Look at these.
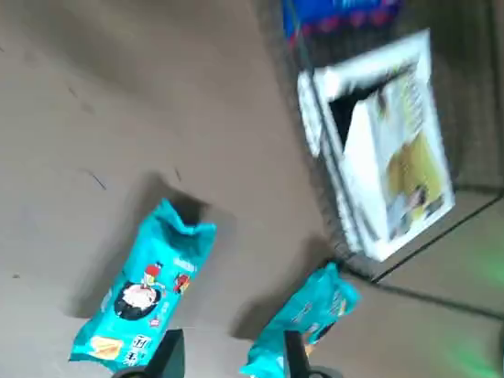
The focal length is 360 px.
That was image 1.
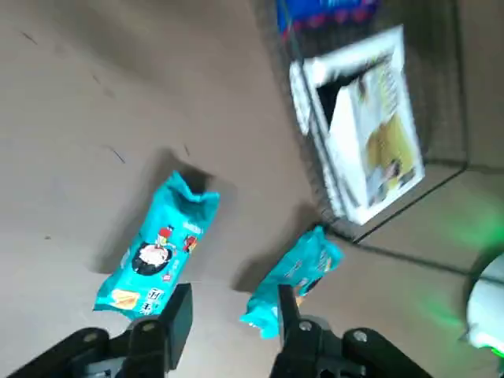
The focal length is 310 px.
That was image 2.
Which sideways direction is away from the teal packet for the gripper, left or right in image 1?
right
